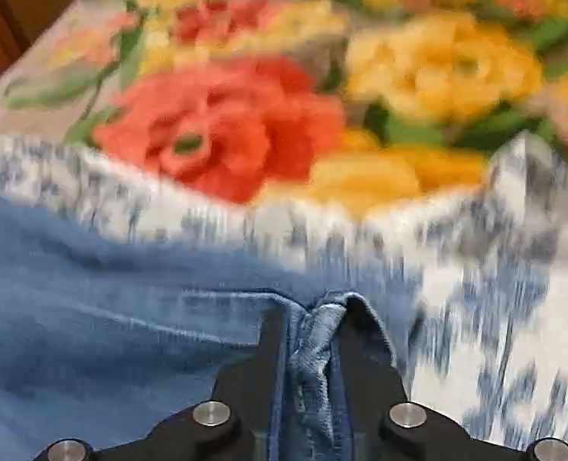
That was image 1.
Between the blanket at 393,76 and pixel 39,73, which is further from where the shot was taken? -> pixel 39,73
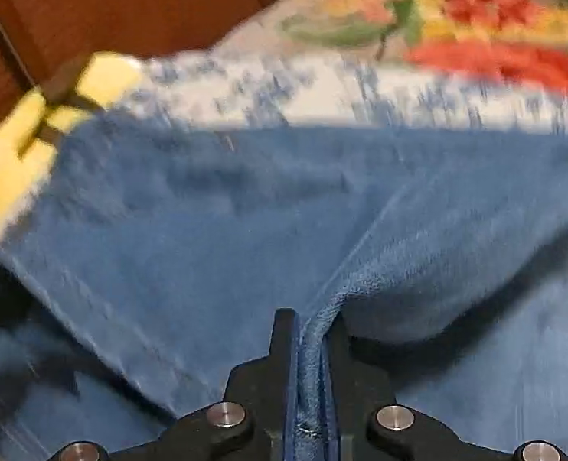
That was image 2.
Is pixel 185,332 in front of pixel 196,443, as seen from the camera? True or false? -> False.
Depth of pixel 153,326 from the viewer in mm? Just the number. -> 160
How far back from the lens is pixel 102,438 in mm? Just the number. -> 178
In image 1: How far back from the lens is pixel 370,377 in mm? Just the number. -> 89
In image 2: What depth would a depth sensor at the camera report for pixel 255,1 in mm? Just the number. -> 1186
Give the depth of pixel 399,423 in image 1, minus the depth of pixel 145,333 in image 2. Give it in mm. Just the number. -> -85
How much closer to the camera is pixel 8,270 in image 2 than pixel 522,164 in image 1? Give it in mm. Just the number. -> 245
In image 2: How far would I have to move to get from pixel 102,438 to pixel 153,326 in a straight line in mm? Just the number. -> 67
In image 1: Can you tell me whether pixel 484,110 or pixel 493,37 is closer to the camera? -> pixel 484,110
